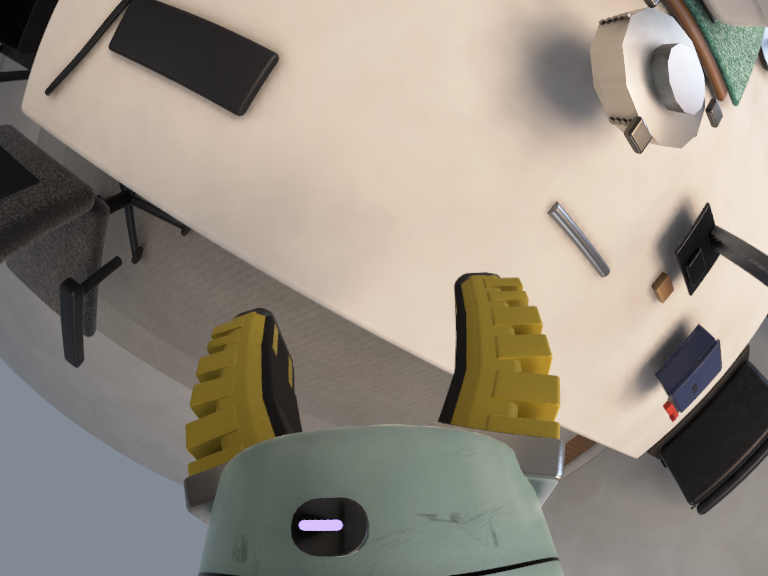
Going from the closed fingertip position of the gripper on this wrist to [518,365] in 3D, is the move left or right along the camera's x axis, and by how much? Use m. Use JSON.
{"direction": "right", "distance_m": 0.039}

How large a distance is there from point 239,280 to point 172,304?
36.4cm

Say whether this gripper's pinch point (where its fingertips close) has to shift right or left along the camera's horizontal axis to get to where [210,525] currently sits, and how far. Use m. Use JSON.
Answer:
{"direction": "left", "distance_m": 0.023}

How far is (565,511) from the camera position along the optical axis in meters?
1.840

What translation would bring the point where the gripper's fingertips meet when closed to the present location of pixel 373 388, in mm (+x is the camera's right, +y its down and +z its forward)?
(-42, 440, 1270)

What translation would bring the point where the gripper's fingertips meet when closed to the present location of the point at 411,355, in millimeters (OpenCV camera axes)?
(122, 265, 1184)

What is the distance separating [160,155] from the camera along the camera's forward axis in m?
0.219

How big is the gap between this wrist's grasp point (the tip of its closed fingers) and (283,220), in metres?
0.184

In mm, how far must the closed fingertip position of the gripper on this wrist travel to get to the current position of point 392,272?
180

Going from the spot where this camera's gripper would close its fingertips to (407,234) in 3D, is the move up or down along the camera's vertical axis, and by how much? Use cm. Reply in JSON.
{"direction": "up", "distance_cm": 6.6}

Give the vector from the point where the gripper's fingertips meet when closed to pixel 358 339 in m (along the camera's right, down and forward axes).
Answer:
(-0.096, 0.186, 1.124)

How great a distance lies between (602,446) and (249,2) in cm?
301.0

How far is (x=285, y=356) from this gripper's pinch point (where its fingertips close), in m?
0.034

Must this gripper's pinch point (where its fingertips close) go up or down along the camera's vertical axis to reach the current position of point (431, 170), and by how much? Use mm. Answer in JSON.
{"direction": "up", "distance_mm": 117}

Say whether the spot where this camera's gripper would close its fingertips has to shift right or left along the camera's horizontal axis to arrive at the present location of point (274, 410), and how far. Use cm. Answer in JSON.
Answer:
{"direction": "left", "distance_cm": 2.2}

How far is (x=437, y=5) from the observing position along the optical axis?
0.177m

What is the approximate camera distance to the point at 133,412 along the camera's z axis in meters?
1.495

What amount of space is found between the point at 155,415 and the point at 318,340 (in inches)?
52.74

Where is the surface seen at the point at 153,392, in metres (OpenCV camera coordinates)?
(-1.317, 0.597, 1.394)

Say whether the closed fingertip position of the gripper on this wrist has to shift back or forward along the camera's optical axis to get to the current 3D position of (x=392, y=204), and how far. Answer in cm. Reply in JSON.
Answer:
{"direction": "forward", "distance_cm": 14.5}
